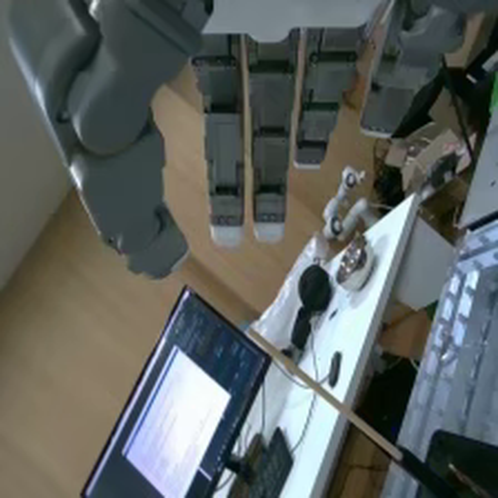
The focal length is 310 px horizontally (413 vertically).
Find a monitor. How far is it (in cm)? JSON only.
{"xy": [178, 427], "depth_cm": 89.6}
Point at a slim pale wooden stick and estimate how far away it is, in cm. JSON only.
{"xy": [361, 425], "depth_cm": 22.6}
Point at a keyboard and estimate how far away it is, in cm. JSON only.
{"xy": [274, 470], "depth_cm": 70.4}
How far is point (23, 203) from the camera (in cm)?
228.9
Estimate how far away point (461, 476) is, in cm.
22.1
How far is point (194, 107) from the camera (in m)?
2.850
